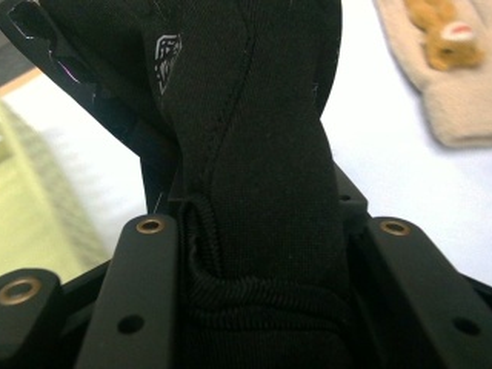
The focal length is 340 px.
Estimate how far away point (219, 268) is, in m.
0.069
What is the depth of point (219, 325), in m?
0.063
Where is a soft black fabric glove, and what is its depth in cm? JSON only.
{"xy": [219, 65], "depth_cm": 8.1}
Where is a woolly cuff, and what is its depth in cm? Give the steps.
Position in the image: (482, 108)
Edges: (479, 74), (484, 145)
Span in pixels = sqrt((484 - 479)**2 + (145 - 74)**2) = 71 px
True span ~ 5.3 cm
Distance from the camera = focal length * true span / span in pixels = 340 * 5.3 / 71 = 25.4 cm
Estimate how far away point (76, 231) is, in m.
0.206
